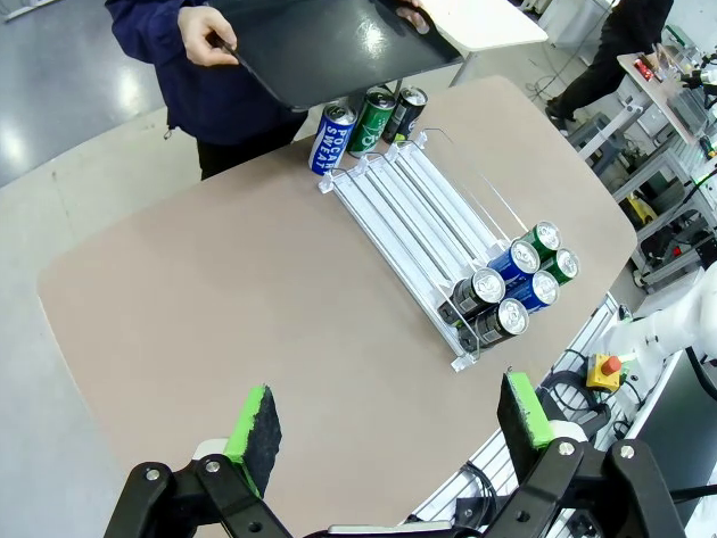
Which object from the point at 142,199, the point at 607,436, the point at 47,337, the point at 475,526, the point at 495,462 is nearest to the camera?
the point at 475,526

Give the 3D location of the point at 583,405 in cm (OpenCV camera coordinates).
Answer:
(52.8, 31.9, 83.0)

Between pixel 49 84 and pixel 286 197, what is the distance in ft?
6.483

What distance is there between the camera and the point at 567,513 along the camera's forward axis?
2.324 ft

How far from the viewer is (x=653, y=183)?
2176 millimetres

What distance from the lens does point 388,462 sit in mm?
532

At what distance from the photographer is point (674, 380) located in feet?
2.825

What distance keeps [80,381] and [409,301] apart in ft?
1.646

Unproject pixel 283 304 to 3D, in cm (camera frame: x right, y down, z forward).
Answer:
(-10.7, 5.0, 58.1)

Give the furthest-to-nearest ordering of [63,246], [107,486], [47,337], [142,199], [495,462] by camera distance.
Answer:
[142,199], [63,246], [47,337], [107,486], [495,462]

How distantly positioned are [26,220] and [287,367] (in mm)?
1510

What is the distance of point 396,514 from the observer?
502 millimetres

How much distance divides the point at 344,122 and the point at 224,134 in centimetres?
28.3

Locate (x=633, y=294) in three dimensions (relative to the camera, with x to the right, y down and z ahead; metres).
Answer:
(1.689, 0.149, 2.135)

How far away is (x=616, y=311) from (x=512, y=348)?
0.545 metres

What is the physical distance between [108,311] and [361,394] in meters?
0.377

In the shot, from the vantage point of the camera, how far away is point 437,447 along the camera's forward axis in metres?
0.560

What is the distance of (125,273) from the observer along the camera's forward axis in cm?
52.8

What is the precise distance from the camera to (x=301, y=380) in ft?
1.789

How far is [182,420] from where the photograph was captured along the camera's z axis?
47.6 cm

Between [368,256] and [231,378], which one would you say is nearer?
[231,378]

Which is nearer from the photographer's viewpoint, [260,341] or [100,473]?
[260,341]
